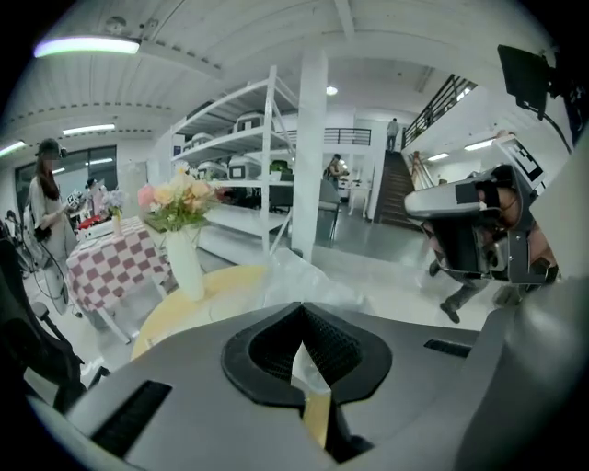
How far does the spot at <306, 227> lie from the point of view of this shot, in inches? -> It's 60.3 in away.
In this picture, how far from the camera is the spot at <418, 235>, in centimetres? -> Looks like 239.1 cm.
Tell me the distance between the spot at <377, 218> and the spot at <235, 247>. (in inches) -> It's about 115.0 in.
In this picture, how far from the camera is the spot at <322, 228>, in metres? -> It's roughly 2.000 m from the lens.
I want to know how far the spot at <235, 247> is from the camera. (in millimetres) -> About 1780 mm.
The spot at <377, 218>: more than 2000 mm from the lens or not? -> Yep
